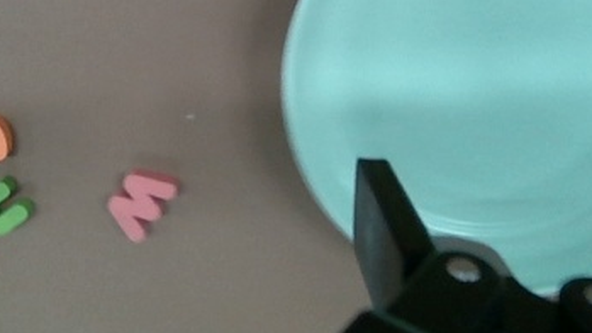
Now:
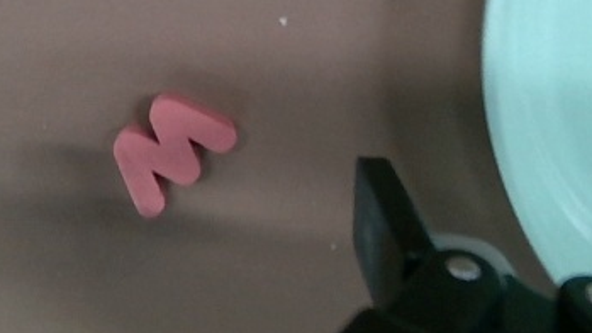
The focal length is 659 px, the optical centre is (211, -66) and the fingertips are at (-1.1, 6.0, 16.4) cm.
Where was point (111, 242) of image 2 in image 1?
[117, 262]
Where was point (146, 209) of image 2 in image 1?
[135, 238]
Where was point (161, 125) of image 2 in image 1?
[131, 189]
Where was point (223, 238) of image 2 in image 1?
[183, 247]
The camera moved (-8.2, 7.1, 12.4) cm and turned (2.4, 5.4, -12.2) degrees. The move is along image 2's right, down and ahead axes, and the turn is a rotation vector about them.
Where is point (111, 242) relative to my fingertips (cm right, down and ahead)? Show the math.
Match in image 1: (117, 262)
Lens distortion: small
Corrected for the turn = (117, 262) rotated by (-2.4, -5.4, 12.2) degrees = (-24, 270)
Shift in x = -24 − 111 = -135 px
Pixels from centre = -24 − 211 = -235 px
Depth = (focal length × move right − pixels from centre × move ahead) / shift = (659 × (-8.2) − (-235) × 12.4) / (-135) = (-5403.8 − (-2914)) / (-135) = -2489.8 / (-135) = 18.4 cm
Right of the camera = (x − centre x) × depth / focal length = (111 − 211) × 18.4 / 659 = -2.8 cm
Down from the camera = (y − centre y) × depth / focal length = (242 − (-66)) × 18.4 / 659 = 8.6 cm
Offset = (right, down, depth) − fingertips = (-2.8, 8.6, 18.4) − (-1.1, 6.0, 16.4) = (-1.7, 2.6, 2.0) cm
If I closed now, would that point be between the fingertips? no
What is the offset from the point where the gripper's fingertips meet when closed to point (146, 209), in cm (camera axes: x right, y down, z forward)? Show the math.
Match in image 1: (135, 238)
Lens distortion: small
Corrected for the turn = (135, 238) rotated by (-2.4, -5.4, 12.2) degrees = (1, 248)
Shift in x = 1 − 146 = -145 px
Pixels from centre = 1 − 211 = -210 px
Depth = (focal length × move right − pixels from centre × move ahead) / shift = (659 × (-8.2) − (-210) × 12.4) / (-145) = (-5403.8 − (-2604)) / (-145) = -2799.8 / (-145) = 19.3 cm
Right of the camera = (x − centre x) × depth / focal length = (146 − 211) × 19.3 / 659 = -1.9 cm
Down from the camera = (y − centre y) × depth / focal length = (209 − (-66)) × 19.3 / 659 = 8.1 cm
Offset = (right, down, depth) − fingertips = (-1.9, 8.1, 19.3) − (-1.1, 6.0, 16.4) = (-0.8, 2.1, 2.9) cm
If I closed now, would that point be between the fingertips? no
